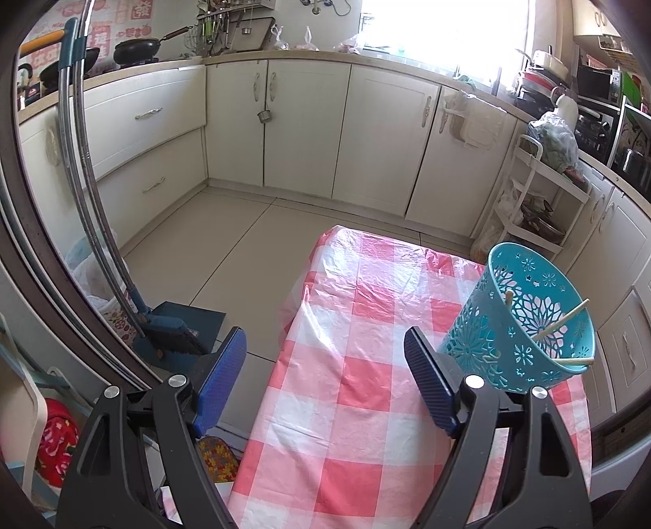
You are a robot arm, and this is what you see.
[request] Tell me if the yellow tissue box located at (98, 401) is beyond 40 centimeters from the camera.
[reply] No yellow tissue box in view
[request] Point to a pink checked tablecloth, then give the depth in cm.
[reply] (346, 366), 24.6 centimeters
